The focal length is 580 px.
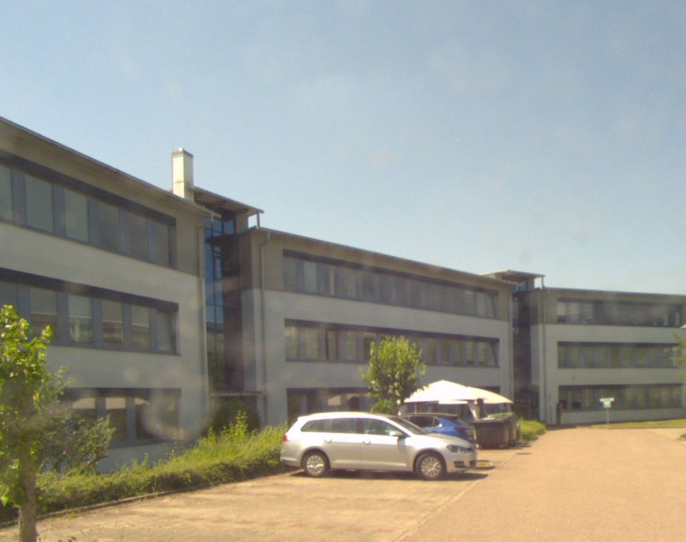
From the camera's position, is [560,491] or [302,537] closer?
[302,537]

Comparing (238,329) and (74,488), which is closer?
(74,488)

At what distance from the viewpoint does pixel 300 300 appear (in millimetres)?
28151

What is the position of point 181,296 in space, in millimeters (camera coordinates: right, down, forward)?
(-6010, 1103, 23171)

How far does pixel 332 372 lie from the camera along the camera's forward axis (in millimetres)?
28637

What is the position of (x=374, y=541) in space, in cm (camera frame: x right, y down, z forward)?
(40, 335, 676)

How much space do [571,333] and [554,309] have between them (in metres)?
2.22

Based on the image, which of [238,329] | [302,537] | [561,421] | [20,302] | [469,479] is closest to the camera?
[302,537]

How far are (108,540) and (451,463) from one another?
688 cm

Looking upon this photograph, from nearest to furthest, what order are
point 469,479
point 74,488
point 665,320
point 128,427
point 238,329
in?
point 74,488
point 469,479
point 128,427
point 238,329
point 665,320

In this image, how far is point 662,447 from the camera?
19046 mm

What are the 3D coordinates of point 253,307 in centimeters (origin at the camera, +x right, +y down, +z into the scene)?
(-385, 168, 2664)

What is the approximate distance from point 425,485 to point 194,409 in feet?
43.9

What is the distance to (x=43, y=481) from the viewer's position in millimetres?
10016

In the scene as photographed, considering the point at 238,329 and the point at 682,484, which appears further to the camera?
the point at 238,329

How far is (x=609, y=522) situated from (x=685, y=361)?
1369 inches

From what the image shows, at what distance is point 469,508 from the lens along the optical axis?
8.84 meters

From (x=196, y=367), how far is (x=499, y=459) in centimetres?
1236

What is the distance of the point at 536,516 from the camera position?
7.79 m

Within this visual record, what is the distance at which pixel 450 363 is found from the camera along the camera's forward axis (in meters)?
34.9

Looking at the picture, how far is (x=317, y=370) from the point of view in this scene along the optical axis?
28046 millimetres

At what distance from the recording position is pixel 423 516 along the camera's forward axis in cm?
825

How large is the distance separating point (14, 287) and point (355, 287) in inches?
672
